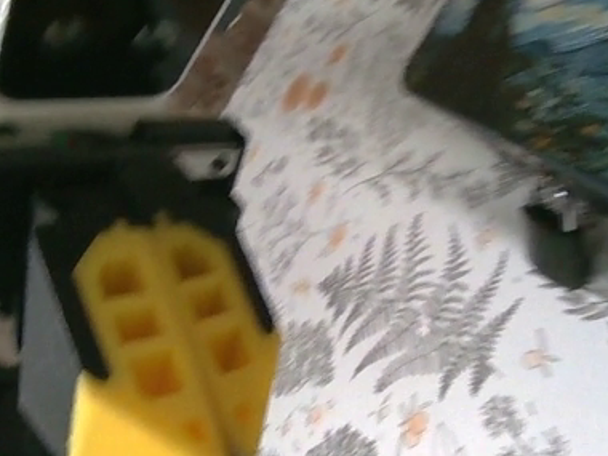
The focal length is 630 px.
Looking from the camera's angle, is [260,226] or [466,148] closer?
[466,148]

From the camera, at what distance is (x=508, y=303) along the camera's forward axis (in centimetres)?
29.0

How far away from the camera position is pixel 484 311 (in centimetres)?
29.9

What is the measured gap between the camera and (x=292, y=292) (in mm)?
439

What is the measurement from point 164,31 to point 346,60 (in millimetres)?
406

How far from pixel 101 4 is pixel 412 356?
0.251m

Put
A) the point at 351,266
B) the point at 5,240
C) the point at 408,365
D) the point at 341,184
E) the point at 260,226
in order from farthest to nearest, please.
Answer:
the point at 260,226
the point at 341,184
the point at 351,266
the point at 408,365
the point at 5,240

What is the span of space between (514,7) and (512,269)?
4.57 inches

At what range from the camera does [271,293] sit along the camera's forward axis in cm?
46.0

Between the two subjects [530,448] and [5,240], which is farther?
[530,448]

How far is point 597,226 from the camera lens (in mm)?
271

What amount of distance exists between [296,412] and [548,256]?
0.189 m

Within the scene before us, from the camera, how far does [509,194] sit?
1.046 ft

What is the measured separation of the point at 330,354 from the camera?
377 millimetres

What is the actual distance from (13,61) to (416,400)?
0.247m

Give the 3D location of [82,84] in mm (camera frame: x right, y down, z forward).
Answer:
(-47, -31, 135)

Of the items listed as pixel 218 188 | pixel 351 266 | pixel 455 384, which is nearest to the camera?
pixel 218 188

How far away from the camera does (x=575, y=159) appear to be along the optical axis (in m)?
0.202

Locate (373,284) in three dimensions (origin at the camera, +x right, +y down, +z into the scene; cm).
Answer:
(4.1, 3.4, 37.3)

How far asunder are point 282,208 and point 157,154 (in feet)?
1.103

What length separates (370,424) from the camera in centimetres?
32.5

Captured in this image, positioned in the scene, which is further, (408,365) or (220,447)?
(408,365)

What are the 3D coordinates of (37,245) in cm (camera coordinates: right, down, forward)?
(-5.7, 0.4, 13.3)
